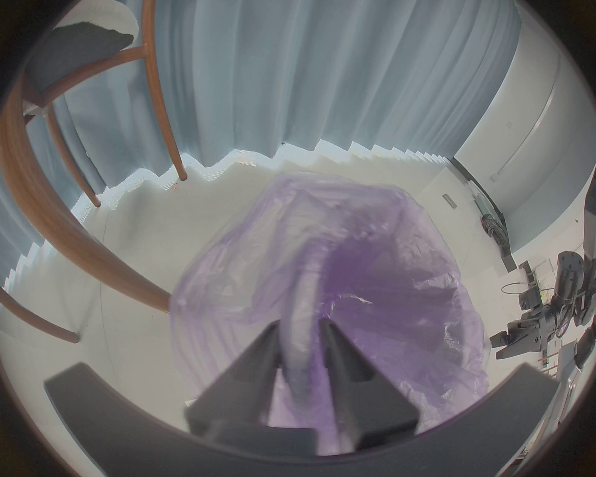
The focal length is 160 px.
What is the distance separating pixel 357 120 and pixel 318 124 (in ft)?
0.639

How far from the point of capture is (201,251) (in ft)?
1.101

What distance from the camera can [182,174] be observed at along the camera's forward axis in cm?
41.7

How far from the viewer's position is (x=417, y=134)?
832 millimetres

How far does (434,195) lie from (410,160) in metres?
0.365

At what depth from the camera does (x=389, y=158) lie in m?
0.845

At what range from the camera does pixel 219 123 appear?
386mm

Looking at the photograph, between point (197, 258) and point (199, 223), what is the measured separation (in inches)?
3.94

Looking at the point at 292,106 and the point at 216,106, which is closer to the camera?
the point at 216,106

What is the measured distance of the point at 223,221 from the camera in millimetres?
390

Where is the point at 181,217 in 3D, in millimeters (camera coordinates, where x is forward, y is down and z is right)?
(369, -58, -312)

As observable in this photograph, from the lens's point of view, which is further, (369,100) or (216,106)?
(369,100)

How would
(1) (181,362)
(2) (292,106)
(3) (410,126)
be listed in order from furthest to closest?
(3) (410,126), (2) (292,106), (1) (181,362)

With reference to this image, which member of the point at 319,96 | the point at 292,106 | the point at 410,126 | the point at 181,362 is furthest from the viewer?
the point at 410,126

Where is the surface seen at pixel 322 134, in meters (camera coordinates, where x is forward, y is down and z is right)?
(0.649, -0.476, 0.111)

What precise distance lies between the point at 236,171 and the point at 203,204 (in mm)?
171

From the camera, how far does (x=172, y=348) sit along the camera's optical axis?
0.726ft

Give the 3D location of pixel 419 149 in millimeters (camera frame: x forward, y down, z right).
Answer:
(1023, -736, 999)

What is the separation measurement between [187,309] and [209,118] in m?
0.461

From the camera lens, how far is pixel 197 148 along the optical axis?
0.400 meters

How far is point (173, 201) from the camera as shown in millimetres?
388

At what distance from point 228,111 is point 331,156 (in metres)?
0.466
